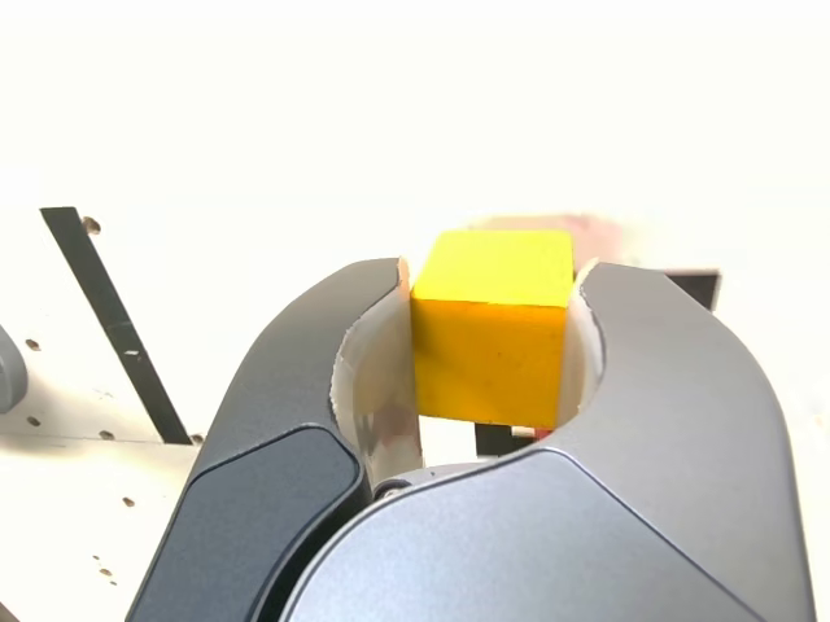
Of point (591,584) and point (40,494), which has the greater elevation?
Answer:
point (591,584)
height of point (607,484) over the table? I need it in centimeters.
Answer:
14.5
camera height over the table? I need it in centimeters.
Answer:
18.7
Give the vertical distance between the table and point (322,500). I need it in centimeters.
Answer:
14.7
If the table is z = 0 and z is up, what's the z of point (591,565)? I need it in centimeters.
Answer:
15.5
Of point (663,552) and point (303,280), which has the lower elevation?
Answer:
point (303,280)
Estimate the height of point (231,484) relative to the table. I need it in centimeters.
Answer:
14.6
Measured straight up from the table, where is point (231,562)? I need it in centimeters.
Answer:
15.7
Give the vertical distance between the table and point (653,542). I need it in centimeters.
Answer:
15.1
